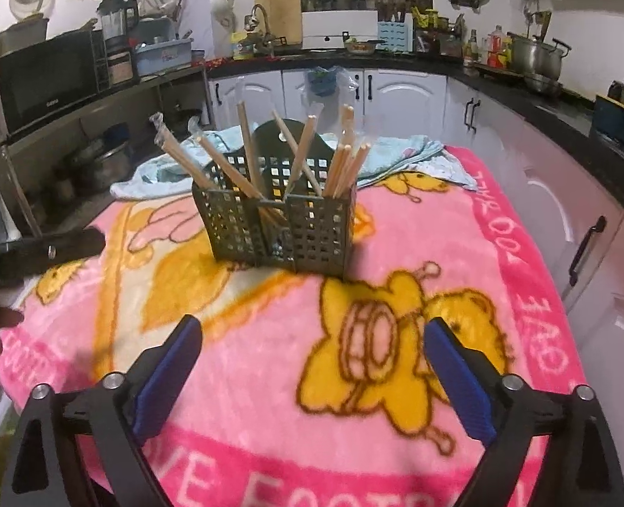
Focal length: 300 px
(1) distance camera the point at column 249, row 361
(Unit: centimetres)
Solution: 26.1 centimetres.
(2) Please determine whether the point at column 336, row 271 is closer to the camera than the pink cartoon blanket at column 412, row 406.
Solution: No.
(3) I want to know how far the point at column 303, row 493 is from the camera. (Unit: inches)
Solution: 6.5 inches.
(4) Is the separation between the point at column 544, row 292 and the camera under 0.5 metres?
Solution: Yes.
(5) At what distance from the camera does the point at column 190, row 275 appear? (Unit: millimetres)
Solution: 353 millimetres.
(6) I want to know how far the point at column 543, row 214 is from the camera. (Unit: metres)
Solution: 0.440 metres.
